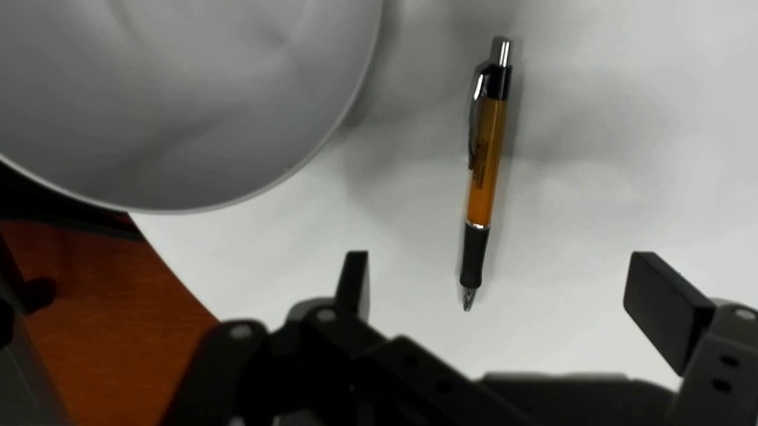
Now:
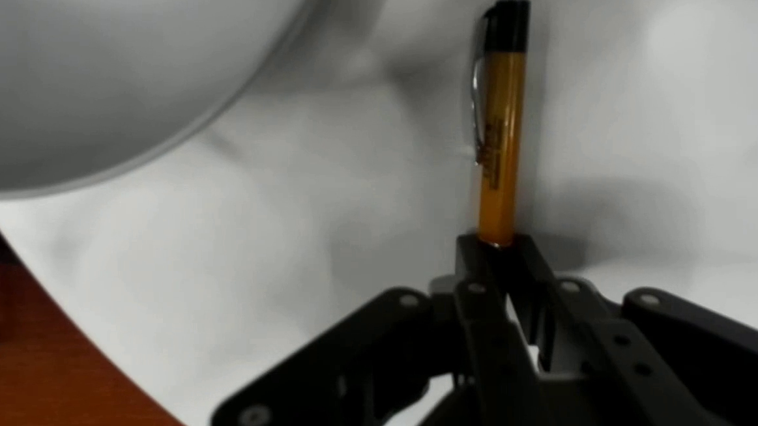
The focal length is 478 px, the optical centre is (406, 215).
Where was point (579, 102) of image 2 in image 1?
[545, 122]
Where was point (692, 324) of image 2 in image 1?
on the gripper
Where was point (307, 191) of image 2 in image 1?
[353, 184]
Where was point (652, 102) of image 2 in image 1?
[597, 122]
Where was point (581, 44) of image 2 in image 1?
[546, 83]
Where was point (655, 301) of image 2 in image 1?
on the gripper
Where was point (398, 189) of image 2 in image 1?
[417, 182]
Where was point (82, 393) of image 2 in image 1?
[135, 342]
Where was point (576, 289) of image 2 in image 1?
on the gripper
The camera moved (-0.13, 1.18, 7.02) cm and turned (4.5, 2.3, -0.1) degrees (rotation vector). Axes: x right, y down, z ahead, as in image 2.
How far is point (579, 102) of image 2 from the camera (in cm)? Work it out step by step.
In image 1: (545, 122)
Lens distortion: small
Corrected for the turn = (545, 122) rotated by (-4.5, -2.3, 0.1) degrees = (523, 161)
Disparity in y = 161 - 102 = 59 px
Pixels from centre = 161 - 215 = -54 px
Depth = (focal length * move down - pixels from centre * move ahead) / disparity = (478 * 1.18 - (-54) * 7.02) / 59 = (564.04 - (-379.08)) / 59 = 943.12 / 59 = 16.0 cm
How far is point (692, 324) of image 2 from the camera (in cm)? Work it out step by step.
In image 1: it moves with the camera, so can't triangulate
Depth: about 11.0 cm
